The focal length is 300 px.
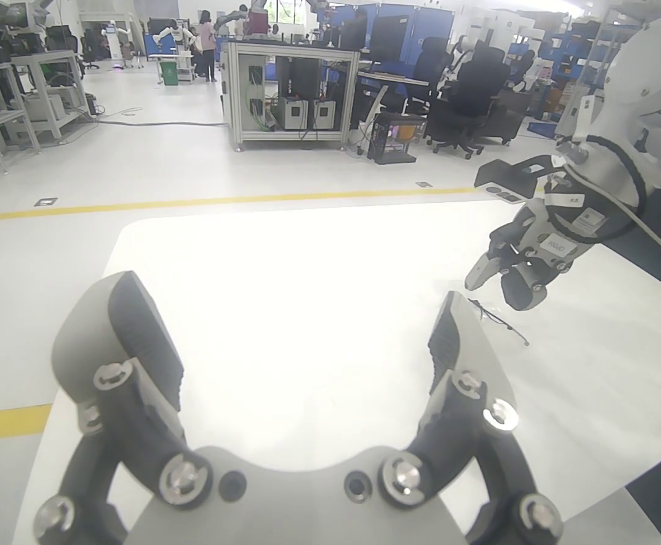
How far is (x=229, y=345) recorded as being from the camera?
34.3 centimetres

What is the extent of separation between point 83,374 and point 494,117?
503.4 cm

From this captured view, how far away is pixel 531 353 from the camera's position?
0.404m

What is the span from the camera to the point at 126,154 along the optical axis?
2682 mm

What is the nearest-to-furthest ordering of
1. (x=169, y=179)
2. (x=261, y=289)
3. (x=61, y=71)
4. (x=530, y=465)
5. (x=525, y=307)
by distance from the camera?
(x=530, y=465)
(x=525, y=307)
(x=261, y=289)
(x=169, y=179)
(x=61, y=71)

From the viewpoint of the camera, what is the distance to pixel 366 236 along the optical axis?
0.599 meters

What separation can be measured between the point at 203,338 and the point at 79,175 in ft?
9.249

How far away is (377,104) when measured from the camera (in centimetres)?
336.4

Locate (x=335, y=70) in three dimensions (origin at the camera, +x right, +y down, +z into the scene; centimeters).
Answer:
(5.6, -235.8, 347.7)

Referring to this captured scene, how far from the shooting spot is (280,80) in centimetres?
329.2

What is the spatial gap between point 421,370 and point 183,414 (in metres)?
0.267

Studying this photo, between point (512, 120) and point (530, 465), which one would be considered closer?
point (530, 465)

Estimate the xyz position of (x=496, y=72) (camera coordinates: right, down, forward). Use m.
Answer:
(1.893, -2.282, 3.472)

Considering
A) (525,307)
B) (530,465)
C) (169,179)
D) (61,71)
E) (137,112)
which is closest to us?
(530,465)

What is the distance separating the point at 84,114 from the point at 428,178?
430.2 cm

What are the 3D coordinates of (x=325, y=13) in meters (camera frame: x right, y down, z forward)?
(-0.046, -2.969, 3.350)

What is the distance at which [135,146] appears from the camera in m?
2.901

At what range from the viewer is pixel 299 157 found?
3.185 m

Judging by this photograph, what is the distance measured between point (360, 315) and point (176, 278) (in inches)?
10.99

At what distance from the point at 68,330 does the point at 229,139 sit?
3.878 m

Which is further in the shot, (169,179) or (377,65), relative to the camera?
(377,65)

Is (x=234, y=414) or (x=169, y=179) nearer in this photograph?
(x=234, y=414)

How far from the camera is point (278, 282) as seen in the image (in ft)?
1.480
